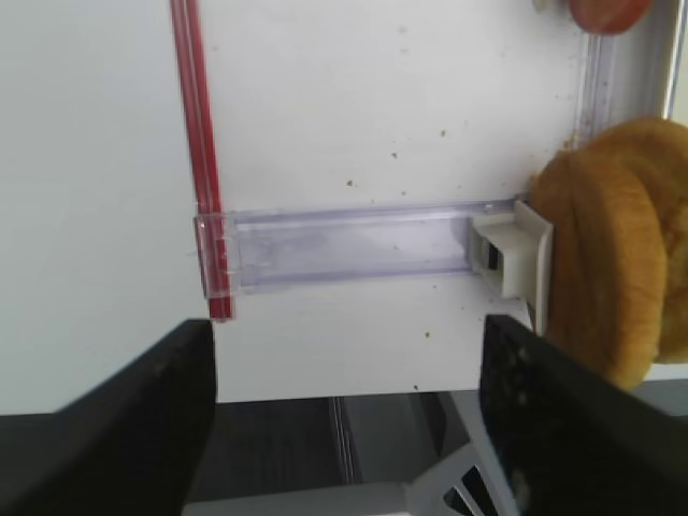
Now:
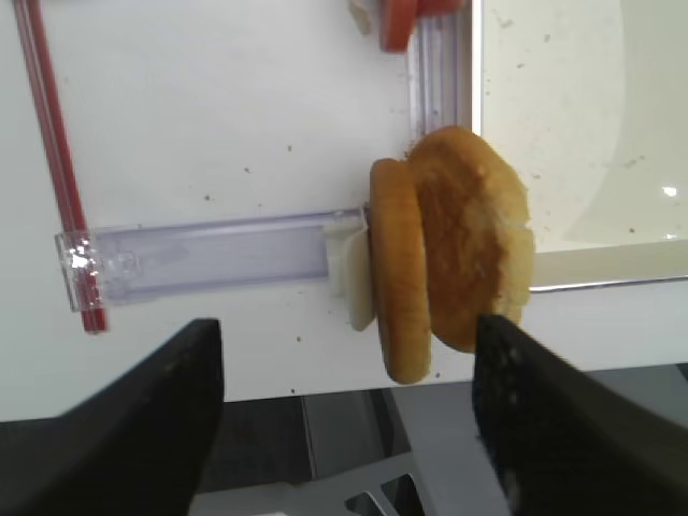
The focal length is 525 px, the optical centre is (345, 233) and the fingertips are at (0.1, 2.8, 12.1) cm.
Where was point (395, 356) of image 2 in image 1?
[615, 370]
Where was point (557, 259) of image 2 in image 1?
out of view
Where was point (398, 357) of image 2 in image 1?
[619, 371]
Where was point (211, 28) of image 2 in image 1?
out of view
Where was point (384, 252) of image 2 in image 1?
[617, 257]
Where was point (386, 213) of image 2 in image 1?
[618, 214]
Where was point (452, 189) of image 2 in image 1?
[660, 188]
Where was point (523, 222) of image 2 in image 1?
out of view
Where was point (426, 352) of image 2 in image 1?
[649, 366]
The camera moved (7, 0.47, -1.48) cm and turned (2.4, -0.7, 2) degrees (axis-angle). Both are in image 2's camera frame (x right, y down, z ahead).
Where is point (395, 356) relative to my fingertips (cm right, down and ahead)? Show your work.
Same point in image 1: (615, 370)
Lens distortion: small
With the camera's turn undone = (615, 370) rotated by (-2.4, 0.7, -2) degrees = (631, 385)
Parallax in x = 631 - 395 = 236 px
Pixels from centre = 631 - 345 = 286 px
Depth = (focal length × move right - pixels from centre × move ahead) / parallax = (525 × 7 - 286 × (-1.48)) / 236 = (3675 - (-423.28)) / 236 = 4098.28 / 236 = 17.4 cm
Right of the camera = (x - centre x) × depth / focal length = (395 - 345) × 17.4 / 525 = 1.7 cm
Down from the camera = (y - centre y) × depth / focal length = (356 - 233) × 17.4 / 525 = 4.1 cm
Offset = (right, down, depth) - fingertips = (1.7, 4.1, 17.4) - (0.1, 2.8, 12.1) = (1.6, 1.3, 5.3) cm
Between the fingers? no
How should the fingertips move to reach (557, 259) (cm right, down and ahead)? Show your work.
Same point in image 1: out of view, so can't triangulate
Depth by eye ≈ 25.6 cm
Right of the camera = (x - centre x) × depth / focal length = (557 - 345) × 25.6 / 525 = 10.3 cm
Down from the camera = (y - centre y) × depth / focal length = (259 - 233) × 25.6 / 525 = 1.3 cm
Offset = (right, down, depth) - fingertips = (10.3, 1.3, 25.6) - (0.1, 2.8, 12.1) = (10.2, -1.5, 13.5) cm
Between the fingers? no
